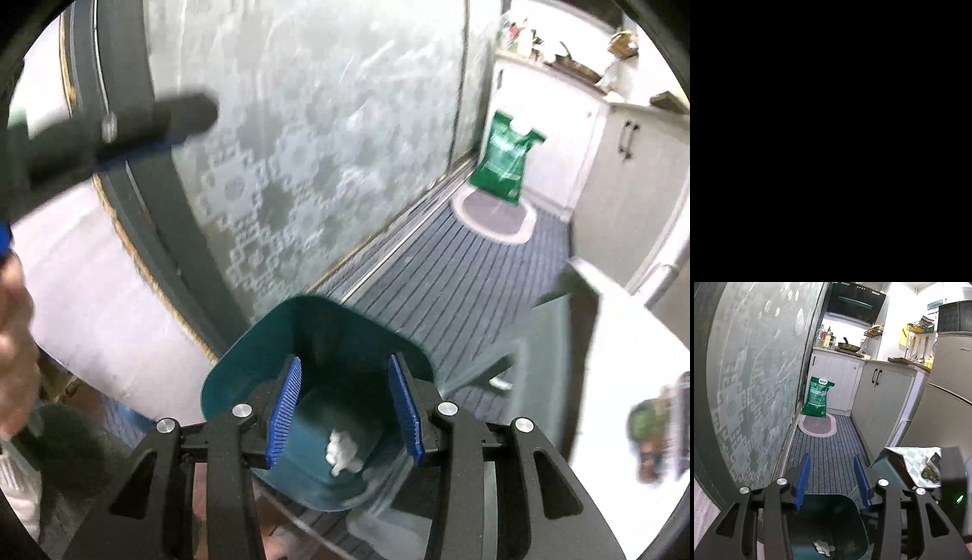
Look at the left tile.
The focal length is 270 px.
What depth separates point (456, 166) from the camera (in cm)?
96.1

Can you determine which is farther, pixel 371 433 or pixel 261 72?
pixel 371 433

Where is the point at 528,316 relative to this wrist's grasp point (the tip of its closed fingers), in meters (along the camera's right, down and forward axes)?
(0.177, -0.012, 0.081)

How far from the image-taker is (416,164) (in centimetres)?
65.2

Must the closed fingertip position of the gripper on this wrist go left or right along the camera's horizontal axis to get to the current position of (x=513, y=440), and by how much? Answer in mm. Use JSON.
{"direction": "right", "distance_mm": 51}

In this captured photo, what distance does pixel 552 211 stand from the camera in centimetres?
100.9

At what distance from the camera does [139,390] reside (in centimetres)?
23.8

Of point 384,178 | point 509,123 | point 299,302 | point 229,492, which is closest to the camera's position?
point 229,492

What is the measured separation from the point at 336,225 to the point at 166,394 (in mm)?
414

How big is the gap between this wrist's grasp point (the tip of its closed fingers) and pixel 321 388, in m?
0.43

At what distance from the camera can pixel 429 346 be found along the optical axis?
1.993 ft

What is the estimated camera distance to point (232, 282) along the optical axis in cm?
36.0

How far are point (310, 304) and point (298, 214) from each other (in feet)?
0.49

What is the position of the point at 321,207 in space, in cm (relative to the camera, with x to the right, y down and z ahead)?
(-4.0, -14.3, 43.8)

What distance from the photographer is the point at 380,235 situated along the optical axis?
67.1 centimetres

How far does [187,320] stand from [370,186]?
43.4 centimetres

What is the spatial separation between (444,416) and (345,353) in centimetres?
33.7

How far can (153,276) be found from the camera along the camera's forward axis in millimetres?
224

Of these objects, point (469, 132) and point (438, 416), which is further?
point (469, 132)

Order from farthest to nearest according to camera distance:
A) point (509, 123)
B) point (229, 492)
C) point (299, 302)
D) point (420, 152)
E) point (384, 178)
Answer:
point (509, 123) > point (420, 152) > point (384, 178) > point (299, 302) > point (229, 492)

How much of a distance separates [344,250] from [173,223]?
15.32 inches

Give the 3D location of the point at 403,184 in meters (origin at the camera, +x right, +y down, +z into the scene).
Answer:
(0.154, -0.280, 0.646)

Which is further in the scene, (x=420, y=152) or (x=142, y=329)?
(x=420, y=152)

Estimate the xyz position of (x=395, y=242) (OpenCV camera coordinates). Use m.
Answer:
(0.143, -0.139, 0.741)

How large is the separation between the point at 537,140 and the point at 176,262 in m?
1.39

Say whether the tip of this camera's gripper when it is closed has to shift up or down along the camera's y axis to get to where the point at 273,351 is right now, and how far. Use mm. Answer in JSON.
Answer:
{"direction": "down", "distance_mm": 52}

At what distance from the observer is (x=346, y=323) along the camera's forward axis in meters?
0.35
